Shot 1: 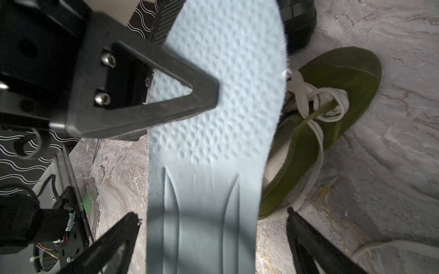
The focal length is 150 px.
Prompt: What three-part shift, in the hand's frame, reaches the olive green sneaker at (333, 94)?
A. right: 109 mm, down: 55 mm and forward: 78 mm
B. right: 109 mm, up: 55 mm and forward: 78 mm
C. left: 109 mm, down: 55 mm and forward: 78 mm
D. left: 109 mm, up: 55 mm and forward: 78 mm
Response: B

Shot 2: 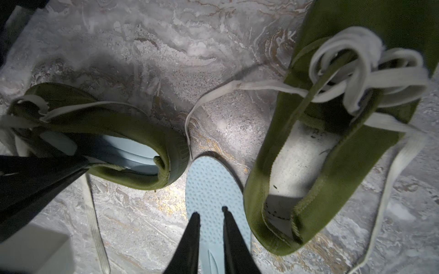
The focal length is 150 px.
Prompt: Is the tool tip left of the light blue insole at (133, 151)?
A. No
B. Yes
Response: A

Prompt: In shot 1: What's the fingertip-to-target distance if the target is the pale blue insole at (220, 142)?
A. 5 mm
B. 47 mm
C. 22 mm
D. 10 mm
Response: B

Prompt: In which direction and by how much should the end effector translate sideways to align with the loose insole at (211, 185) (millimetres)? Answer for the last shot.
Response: left: 3 mm

